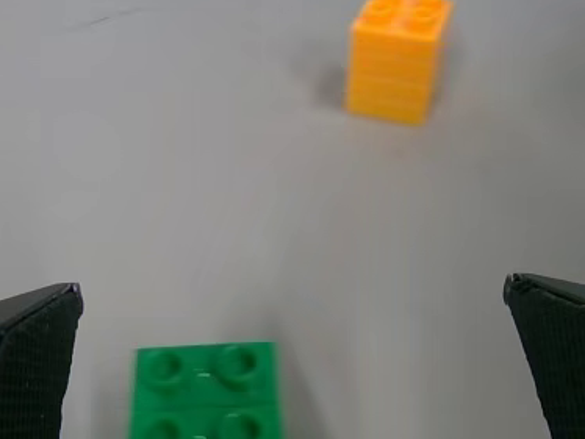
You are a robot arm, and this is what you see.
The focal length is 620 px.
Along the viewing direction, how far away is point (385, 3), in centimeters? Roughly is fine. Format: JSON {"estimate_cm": 24}
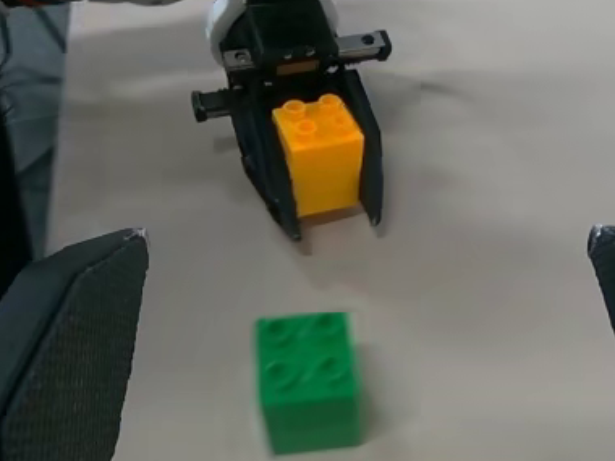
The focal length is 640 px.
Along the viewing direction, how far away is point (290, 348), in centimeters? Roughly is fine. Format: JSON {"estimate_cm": 20}
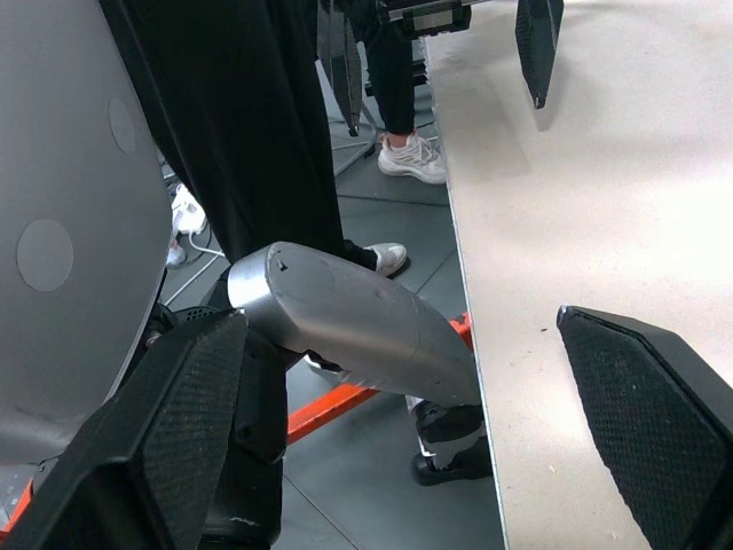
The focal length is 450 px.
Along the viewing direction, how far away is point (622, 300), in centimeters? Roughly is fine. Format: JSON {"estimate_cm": 12}
